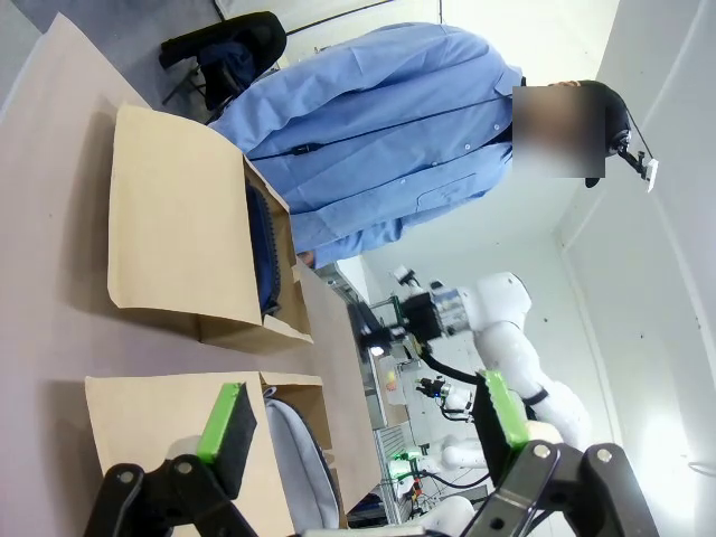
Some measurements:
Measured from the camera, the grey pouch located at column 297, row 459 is 406 mm away.
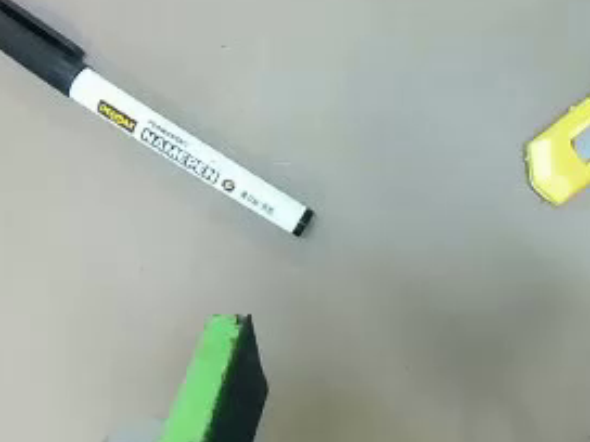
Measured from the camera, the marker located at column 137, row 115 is 245 mm away.
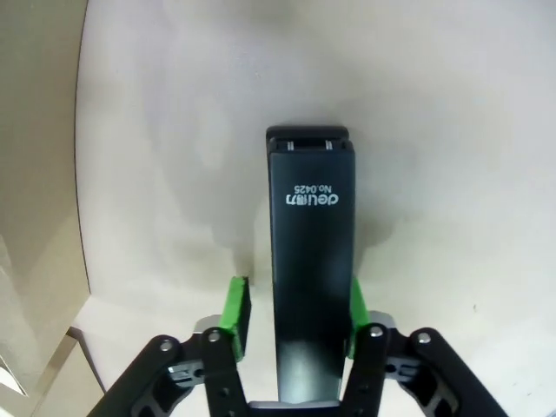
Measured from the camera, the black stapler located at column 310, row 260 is 99 mm away.
